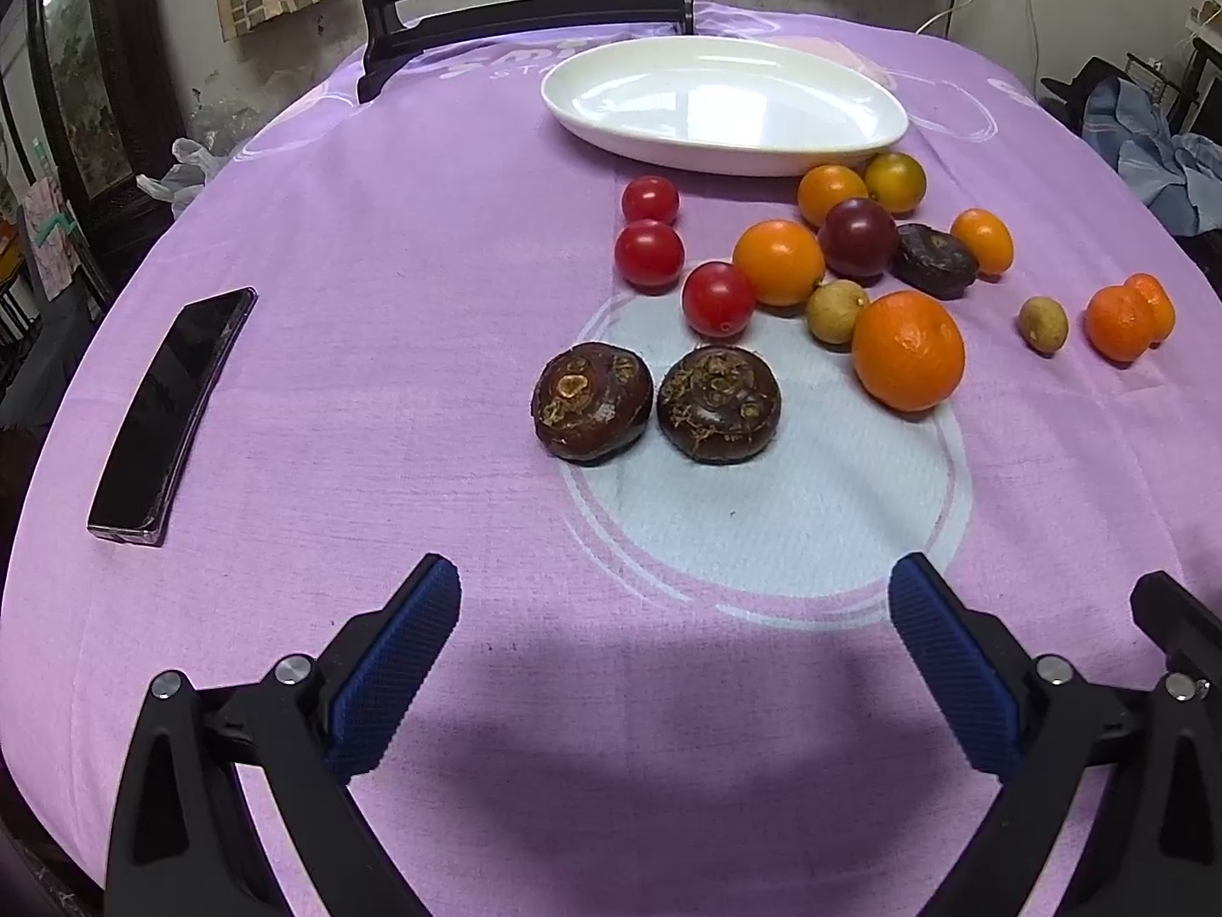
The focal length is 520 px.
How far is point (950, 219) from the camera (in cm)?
27.6
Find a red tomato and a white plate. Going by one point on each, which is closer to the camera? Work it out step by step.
Red tomato: at (716, 297), depth ≈ 19.6 cm
White plate: at (682, 101), depth ≈ 34.5 cm
Compare the depths: 19.6 < 34.5
Closer to the camera: red tomato
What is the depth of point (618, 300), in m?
0.22
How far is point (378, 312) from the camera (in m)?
0.22
